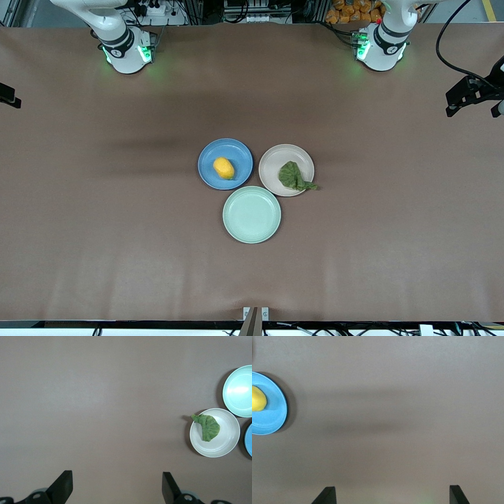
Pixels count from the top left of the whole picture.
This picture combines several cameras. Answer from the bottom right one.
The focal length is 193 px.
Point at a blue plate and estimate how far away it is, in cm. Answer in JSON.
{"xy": [270, 417], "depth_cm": 60.9}
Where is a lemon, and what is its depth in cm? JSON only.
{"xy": [254, 397], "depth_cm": 54.8}
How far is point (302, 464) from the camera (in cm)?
67.0
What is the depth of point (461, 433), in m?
0.61
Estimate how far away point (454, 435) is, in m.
0.62
